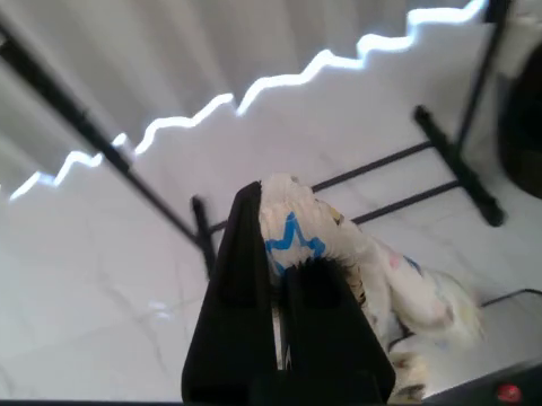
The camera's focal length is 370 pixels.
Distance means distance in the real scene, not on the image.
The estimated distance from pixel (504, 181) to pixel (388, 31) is 64 centimeters.
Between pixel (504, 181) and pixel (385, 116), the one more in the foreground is pixel (504, 181).
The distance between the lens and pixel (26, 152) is 125 centimeters.
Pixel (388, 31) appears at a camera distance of 130 centimeters.
